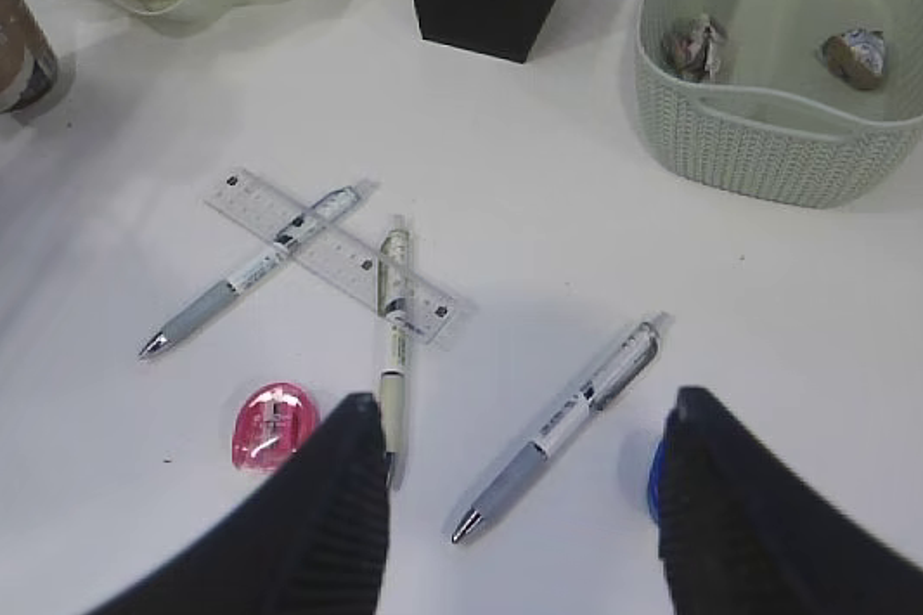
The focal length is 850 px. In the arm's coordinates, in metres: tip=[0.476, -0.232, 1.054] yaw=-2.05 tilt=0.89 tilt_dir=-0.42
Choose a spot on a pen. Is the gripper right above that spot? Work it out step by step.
Pen: at (636, 350)
Spot straight below the gripper: (553, 579)
Offset right in the image ~ 0.044 m
Offset up in the image ~ 0.103 m
Image right, in the arm's axes = (cos(yaw), sin(yaw)) = (cos(-2.05), sin(-2.05)) = (-0.461, -0.887)
Image up, in the arm's axes = (-sin(yaw), cos(yaw)) = (0.887, -0.461)
Move = offset right * image right + offset up * image up = 0.044 * (-0.461, -0.887) + 0.103 * (0.887, -0.461) = (0.071, -0.087) m
Target = tip + move = (0.476, -0.232) + (0.071, -0.087) = (0.547, -0.319) m
Distance to move = sqrt(0.071**2 + (-0.087)**2) = 0.112 m
Lined up (within 0.02 m)? 0.112 >= 0.02, so no
